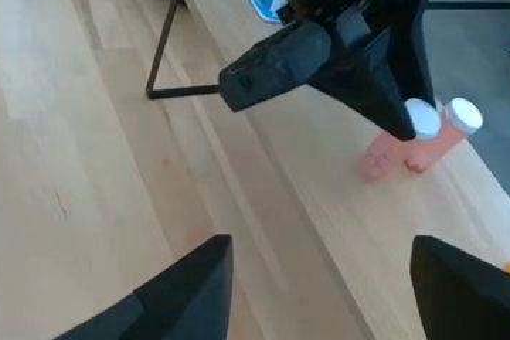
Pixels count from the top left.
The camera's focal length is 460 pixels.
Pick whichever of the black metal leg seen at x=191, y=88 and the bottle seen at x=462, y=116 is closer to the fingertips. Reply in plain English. The bottle is nearer.
